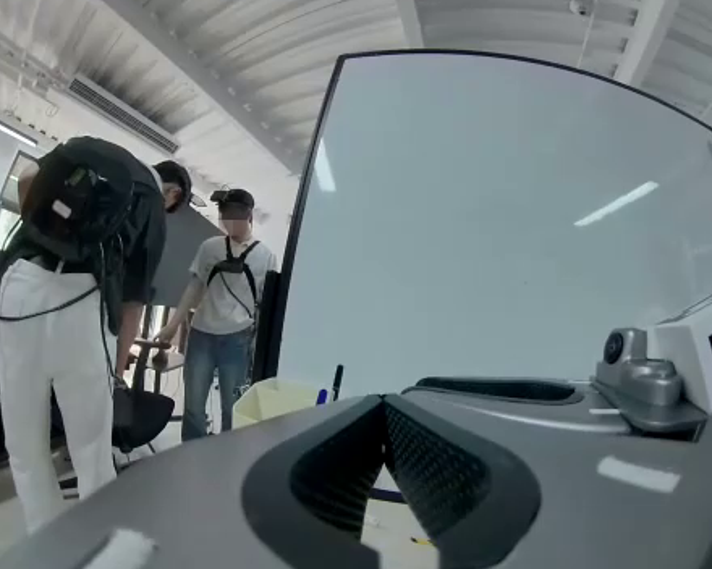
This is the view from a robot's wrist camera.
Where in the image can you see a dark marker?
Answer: (337, 382)
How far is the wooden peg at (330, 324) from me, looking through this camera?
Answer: I'd need a view that shows the wooden peg, and this one doesn't.
